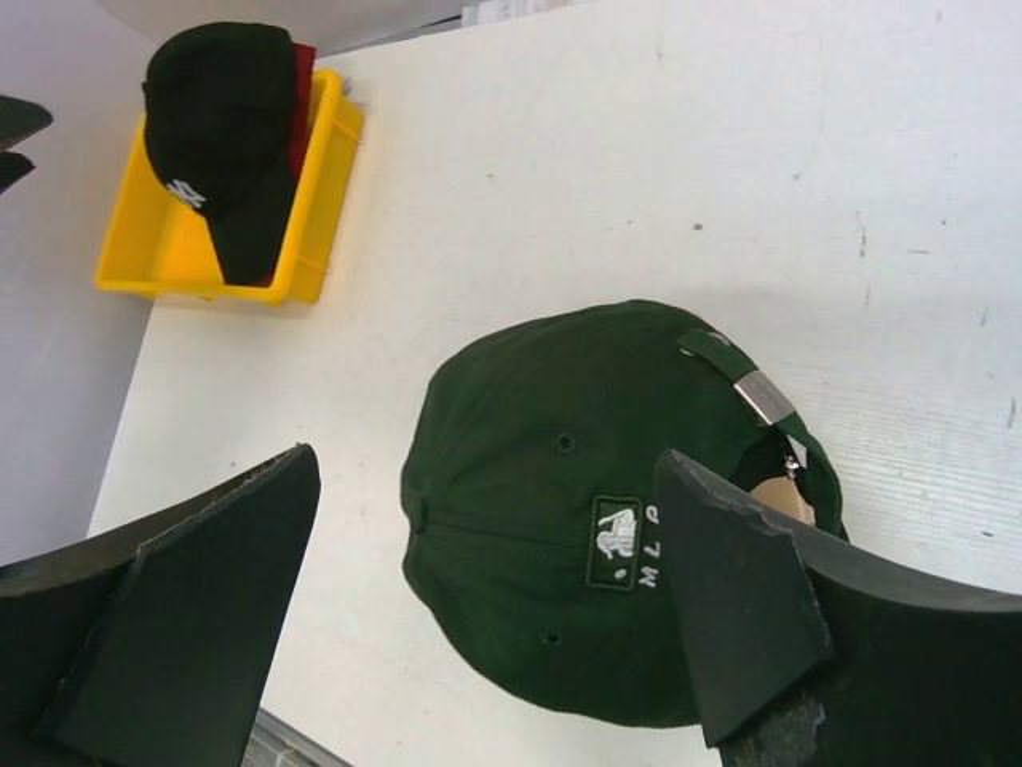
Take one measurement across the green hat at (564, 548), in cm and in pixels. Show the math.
Real size: about 16.2 cm
Opposite edges: (473, 665), (727, 339)
Size in pixels = sqrt((727 - 473)^2 + (665 - 339)^2) = 413 px
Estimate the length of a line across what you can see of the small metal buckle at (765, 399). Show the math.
Real size: about 2.2 cm
Opposite edges: (744, 375), (783, 419)
Size in pixels = sqrt((783 - 744)^2 + (419 - 375)^2) = 59 px
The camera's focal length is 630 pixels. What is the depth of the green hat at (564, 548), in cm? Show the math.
Depth = focal length * real size / size in pixels = 630 * 16.2 / 413 = 24.7 cm
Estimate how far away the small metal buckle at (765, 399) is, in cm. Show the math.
Depth = focal length * real size / size in pixels = 630 * 2.2 / 59 = 23.5 cm
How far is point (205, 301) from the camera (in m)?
0.770
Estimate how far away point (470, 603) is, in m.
0.230
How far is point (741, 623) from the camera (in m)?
0.095
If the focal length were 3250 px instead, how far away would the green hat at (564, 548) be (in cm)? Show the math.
Depth = focal length * real size / size in pixels = 3250 * 16.2 / 413 = 127.5 cm
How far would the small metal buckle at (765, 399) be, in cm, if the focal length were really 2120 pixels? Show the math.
Depth = focal length * real size / size in pixels = 2120 * 2.2 / 59 = 79.1 cm
